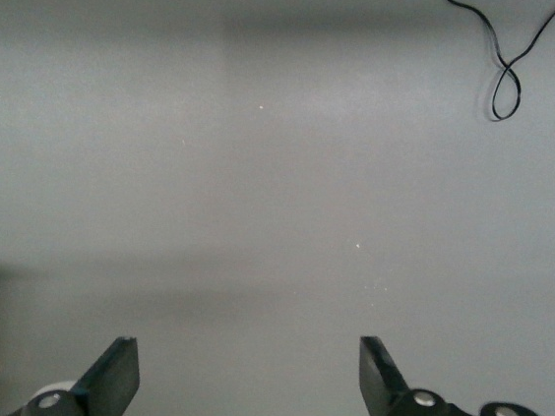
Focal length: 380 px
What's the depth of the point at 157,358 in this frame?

about 630 mm

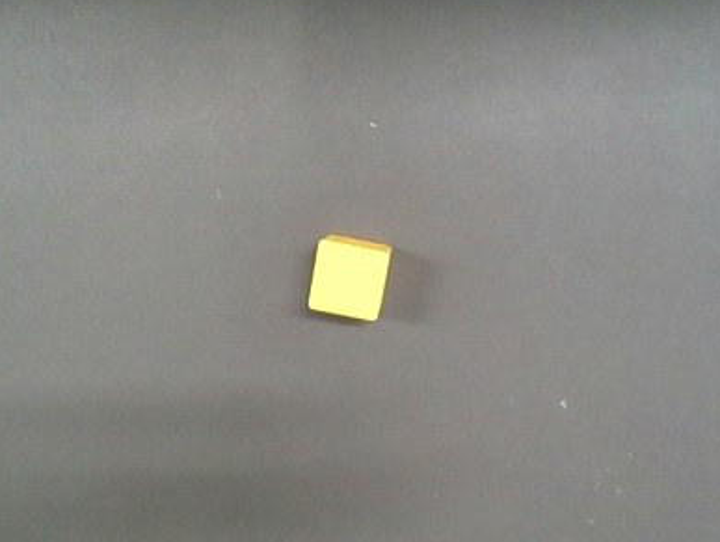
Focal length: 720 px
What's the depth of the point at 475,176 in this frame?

about 538 mm

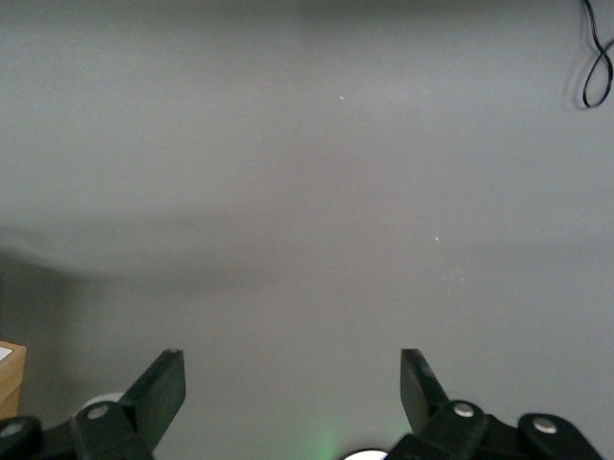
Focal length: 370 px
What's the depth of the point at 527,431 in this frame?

about 95 mm

